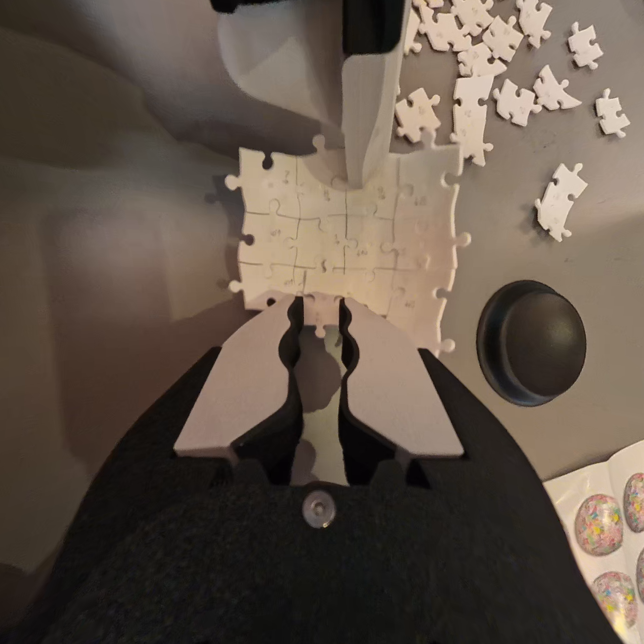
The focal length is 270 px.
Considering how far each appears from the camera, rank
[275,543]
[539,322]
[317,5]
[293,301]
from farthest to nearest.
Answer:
1. [539,322]
2. [293,301]
3. [317,5]
4. [275,543]

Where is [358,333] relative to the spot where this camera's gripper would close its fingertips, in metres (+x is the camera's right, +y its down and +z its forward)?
(0.014, 0.015, -0.043)

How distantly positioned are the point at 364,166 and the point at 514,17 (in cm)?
22.2

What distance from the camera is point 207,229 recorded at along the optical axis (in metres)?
0.148

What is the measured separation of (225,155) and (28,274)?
0.113m

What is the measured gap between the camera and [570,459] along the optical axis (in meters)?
0.203

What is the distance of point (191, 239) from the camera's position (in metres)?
0.146

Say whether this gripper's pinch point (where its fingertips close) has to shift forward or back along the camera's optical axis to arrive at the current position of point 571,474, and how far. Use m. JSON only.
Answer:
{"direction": "forward", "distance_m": 0.057}

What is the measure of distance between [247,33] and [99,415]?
0.168 m

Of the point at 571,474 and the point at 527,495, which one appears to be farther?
the point at 571,474

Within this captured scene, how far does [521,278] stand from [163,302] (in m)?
0.238

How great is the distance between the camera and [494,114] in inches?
7.77

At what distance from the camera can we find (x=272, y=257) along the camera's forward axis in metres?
0.138

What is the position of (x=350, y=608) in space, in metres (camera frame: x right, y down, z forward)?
(0.004, 0.041, 0.039)

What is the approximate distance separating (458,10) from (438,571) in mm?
306

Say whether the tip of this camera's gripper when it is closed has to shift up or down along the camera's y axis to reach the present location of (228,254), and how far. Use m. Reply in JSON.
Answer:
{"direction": "up", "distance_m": 0.027}

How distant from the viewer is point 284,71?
0.290ft

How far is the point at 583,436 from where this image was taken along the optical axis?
207mm

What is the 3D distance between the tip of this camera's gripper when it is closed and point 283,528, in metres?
0.107

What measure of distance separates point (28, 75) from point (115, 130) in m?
0.042

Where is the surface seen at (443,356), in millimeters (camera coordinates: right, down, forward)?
(82, 23, 182)

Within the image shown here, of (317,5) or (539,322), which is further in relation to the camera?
(539,322)

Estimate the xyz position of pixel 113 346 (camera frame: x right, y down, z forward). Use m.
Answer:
(-0.105, 0.012, 0.136)

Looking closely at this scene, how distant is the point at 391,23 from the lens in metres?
0.067

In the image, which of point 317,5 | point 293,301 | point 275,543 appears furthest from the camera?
point 293,301

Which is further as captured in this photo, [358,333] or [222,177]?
[222,177]

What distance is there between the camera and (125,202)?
13.9 cm
